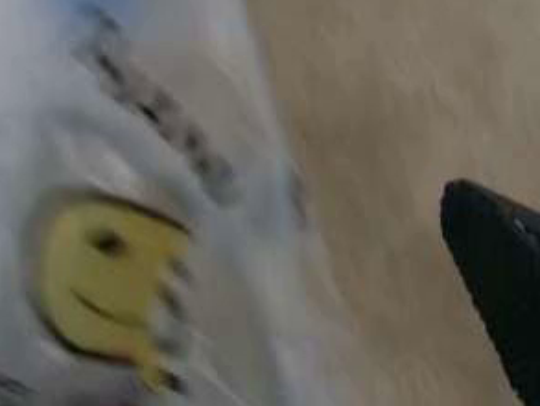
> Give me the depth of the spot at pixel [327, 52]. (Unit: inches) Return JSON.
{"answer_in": 30}
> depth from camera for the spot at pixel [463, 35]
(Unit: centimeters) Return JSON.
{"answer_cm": 85}
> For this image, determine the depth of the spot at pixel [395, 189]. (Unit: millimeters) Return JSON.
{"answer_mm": 702}
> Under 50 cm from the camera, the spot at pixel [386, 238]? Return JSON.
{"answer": false}
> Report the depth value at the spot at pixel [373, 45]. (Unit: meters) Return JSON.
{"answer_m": 0.79}
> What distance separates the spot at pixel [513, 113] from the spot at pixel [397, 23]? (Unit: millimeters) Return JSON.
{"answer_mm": 165}
